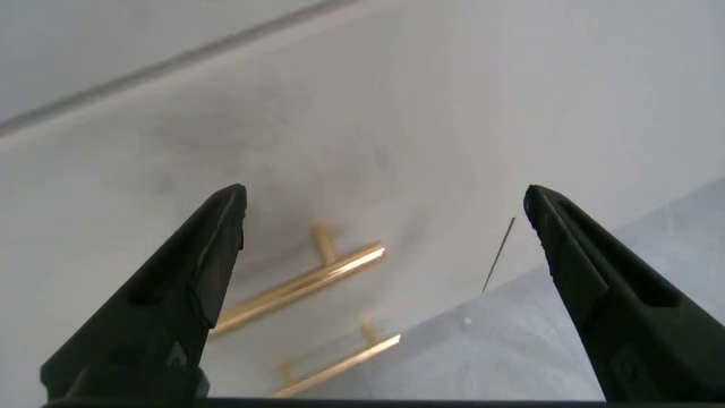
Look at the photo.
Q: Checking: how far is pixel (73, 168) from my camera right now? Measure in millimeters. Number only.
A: 130
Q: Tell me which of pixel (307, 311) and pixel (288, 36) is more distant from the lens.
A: pixel (307, 311)
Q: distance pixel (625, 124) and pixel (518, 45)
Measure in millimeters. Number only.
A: 175
